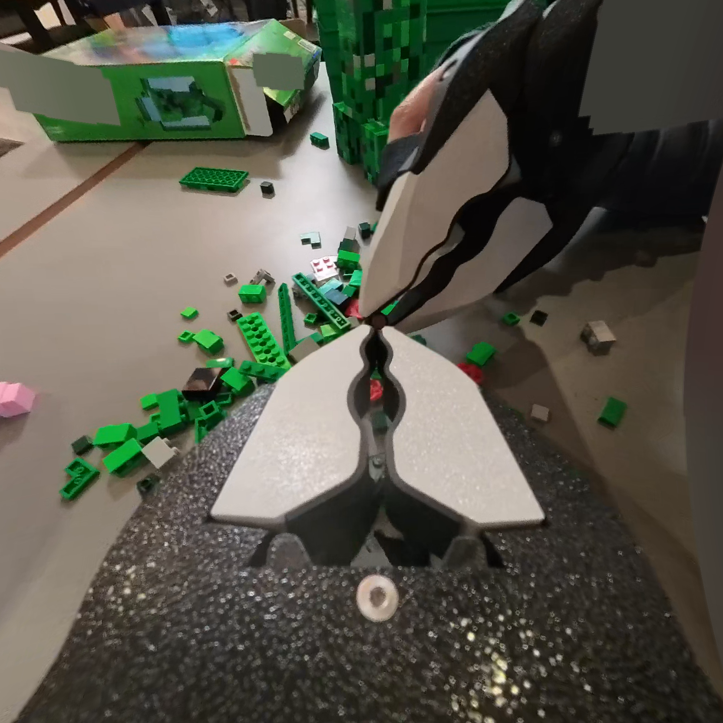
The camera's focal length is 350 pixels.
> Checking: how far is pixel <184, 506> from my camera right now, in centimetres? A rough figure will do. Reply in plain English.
Estimated at 7cm.
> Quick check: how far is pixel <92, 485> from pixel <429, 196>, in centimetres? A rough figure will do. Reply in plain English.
Straight line: 21cm.
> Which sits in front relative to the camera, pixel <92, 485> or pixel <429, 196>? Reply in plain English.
Pixel <429, 196>.
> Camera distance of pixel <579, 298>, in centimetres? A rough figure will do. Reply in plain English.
Close to 23cm.
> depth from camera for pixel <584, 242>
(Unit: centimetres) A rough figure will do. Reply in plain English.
Around 27cm.
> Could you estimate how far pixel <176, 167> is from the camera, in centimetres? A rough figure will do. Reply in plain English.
I'd say 40cm.
